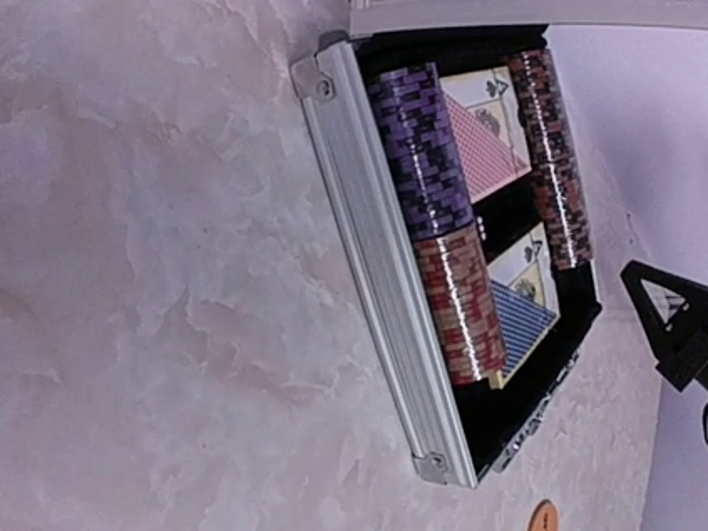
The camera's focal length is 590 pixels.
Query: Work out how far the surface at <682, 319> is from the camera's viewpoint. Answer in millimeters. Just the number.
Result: 383
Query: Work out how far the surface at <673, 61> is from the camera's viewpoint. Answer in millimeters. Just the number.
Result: 424
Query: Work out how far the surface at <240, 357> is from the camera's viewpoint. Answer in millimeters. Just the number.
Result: 208
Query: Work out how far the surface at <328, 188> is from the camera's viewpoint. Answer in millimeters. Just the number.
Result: 246
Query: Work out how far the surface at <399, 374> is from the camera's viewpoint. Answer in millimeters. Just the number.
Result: 262
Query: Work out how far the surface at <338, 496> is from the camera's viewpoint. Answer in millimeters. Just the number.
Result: 239
